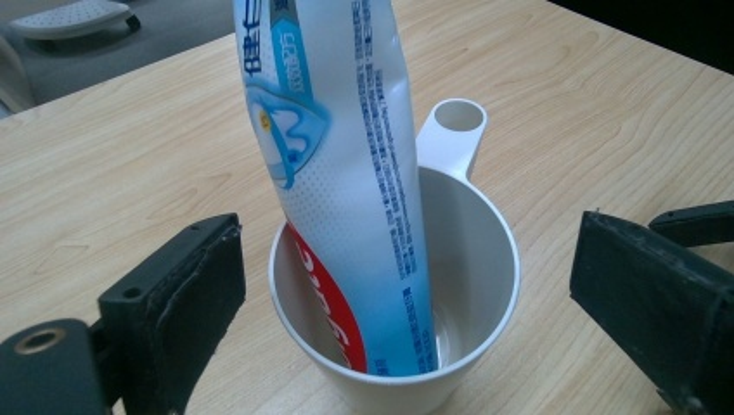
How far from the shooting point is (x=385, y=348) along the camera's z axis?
0.13 meters

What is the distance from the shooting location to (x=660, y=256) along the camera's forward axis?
0.228ft

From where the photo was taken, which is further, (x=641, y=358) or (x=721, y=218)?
(x=721, y=218)

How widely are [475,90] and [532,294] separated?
0.605ft

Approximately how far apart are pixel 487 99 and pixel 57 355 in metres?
0.31

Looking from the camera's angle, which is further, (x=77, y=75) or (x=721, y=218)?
(x=77, y=75)

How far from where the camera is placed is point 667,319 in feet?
0.22

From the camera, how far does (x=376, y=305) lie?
12.4cm

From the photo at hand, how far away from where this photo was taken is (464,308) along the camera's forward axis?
0.540ft

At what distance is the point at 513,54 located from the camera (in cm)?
34.8

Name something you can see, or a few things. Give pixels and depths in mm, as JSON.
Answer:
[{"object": "blue-and-white toothpaste tube", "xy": [347, 147], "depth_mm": 103}, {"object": "white cup", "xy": [483, 260], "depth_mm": 135}]

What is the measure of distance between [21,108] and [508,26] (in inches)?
60.78

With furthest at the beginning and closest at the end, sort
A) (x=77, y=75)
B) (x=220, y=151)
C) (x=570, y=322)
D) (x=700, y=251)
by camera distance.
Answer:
(x=77, y=75) → (x=220, y=151) → (x=700, y=251) → (x=570, y=322)

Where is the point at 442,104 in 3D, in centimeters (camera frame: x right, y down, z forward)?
(3.1, -4.2, 15.3)

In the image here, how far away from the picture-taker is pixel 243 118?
0.31m

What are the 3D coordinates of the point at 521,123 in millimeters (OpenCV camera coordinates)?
(120, -65, 290)

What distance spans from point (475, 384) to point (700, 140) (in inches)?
9.79

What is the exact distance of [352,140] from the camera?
102mm
